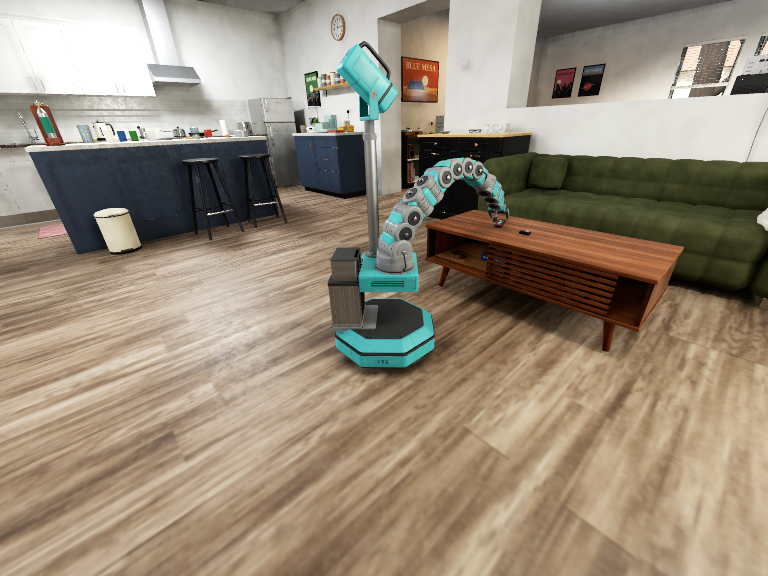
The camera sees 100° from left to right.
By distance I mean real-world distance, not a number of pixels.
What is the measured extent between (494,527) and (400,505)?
0.260 meters

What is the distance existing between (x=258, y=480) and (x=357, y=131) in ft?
16.442

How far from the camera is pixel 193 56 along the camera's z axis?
5.042 m

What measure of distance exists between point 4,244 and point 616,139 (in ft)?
19.586

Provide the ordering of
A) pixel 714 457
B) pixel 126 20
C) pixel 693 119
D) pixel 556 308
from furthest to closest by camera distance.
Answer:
pixel 126 20 → pixel 693 119 → pixel 556 308 → pixel 714 457

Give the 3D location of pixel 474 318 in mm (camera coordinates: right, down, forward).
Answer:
(509, 171, 1823)

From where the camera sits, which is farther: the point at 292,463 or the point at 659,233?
the point at 659,233

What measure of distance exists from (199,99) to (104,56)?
1238 mm

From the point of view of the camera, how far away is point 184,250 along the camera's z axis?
3.012 m

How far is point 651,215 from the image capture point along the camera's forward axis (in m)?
2.066

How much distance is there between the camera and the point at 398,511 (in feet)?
3.035

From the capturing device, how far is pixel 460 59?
138.11 inches

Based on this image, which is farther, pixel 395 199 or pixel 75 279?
pixel 395 199

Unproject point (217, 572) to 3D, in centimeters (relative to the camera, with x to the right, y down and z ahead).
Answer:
(-41.6, 71.0, 81.0)

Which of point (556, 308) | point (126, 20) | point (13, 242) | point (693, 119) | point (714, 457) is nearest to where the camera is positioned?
point (714, 457)

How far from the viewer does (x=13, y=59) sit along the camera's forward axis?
12.209 ft

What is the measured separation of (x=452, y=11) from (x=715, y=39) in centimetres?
607.9

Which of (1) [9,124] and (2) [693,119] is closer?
(2) [693,119]

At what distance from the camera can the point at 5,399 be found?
4.482ft

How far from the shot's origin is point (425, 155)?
3.578m

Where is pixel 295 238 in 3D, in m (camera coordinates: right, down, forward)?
(-0.884, -0.494, 3.240)

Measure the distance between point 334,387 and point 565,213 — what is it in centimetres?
209.0

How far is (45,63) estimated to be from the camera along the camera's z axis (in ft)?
12.749
